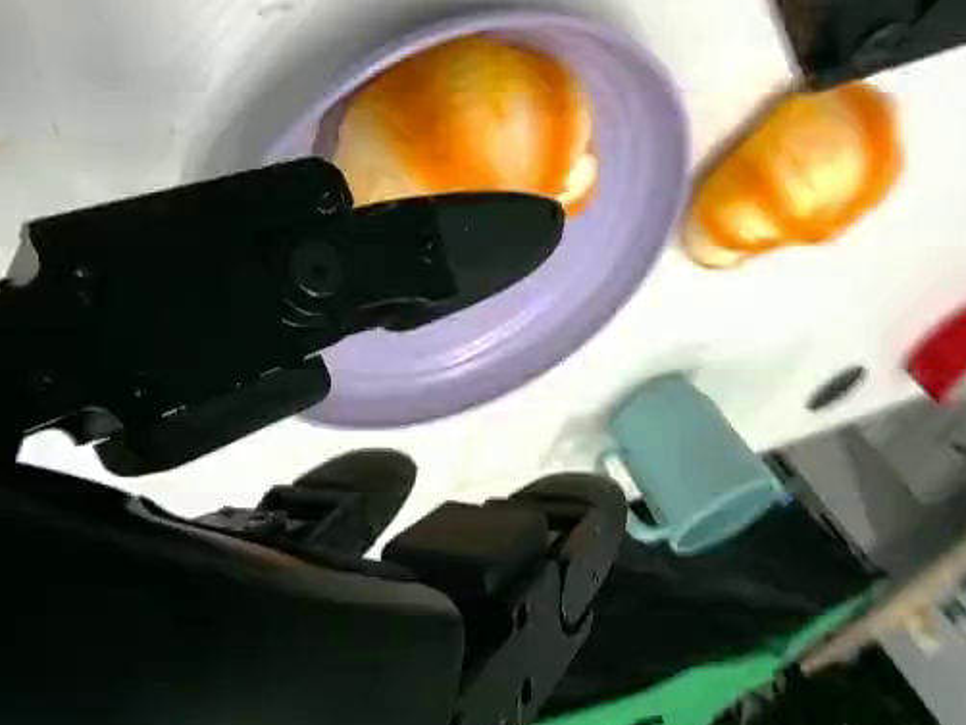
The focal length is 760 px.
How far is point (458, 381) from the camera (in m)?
0.363
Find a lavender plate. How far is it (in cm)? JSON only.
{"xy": [622, 260], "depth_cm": 34.4}
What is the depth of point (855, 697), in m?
3.794
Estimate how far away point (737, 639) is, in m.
0.896
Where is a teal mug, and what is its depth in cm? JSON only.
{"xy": [682, 460], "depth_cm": 45.7}
